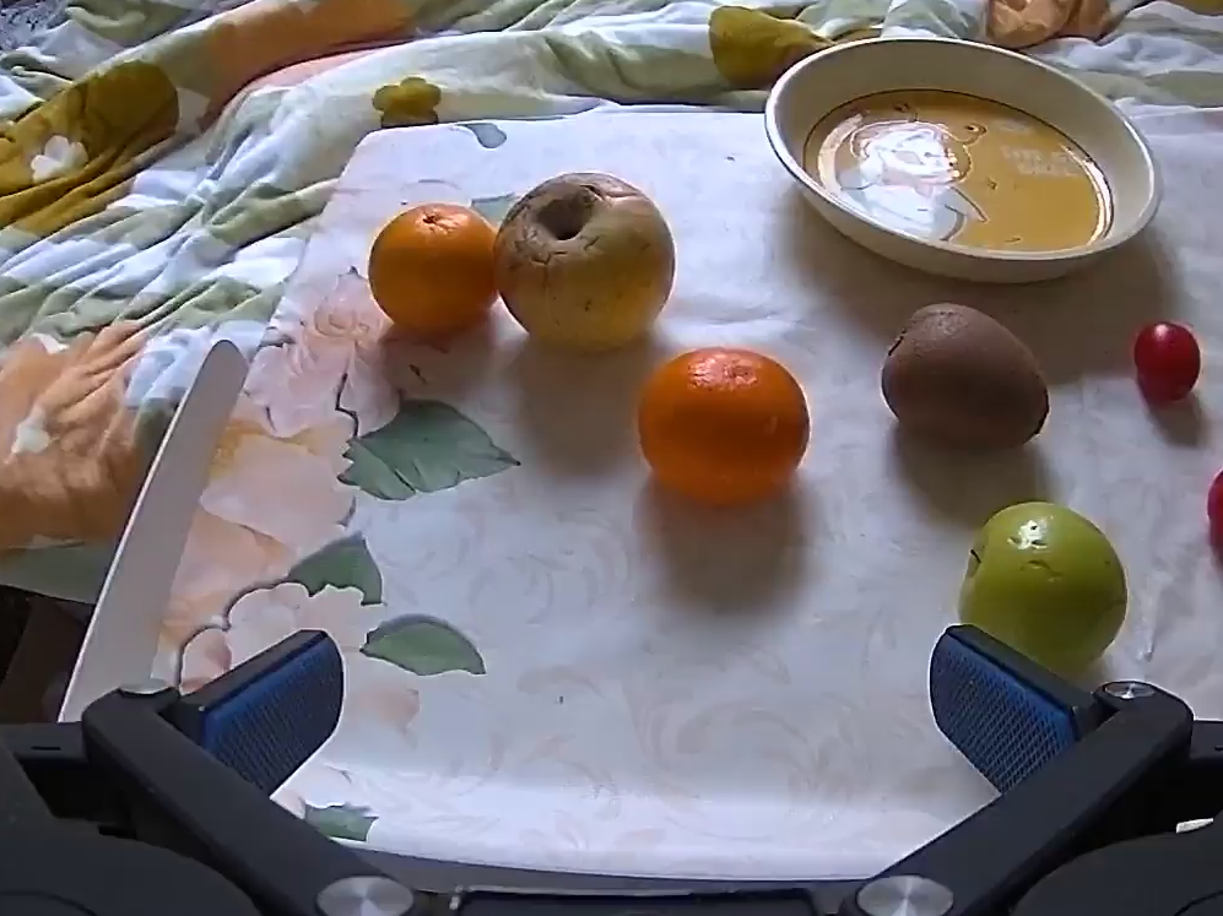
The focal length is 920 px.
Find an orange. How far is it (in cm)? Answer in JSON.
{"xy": [433, 267], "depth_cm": 35.2}
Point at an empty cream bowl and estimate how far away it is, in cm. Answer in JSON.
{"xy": [1126, 151], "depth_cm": 39.6}
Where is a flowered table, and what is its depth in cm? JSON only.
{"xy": [636, 740], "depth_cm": 26.4}
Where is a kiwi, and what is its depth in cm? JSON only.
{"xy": [967, 374], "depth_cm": 30.1}
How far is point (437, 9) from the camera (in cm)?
90.9
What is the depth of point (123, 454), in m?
0.619
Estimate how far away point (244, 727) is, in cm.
10.8
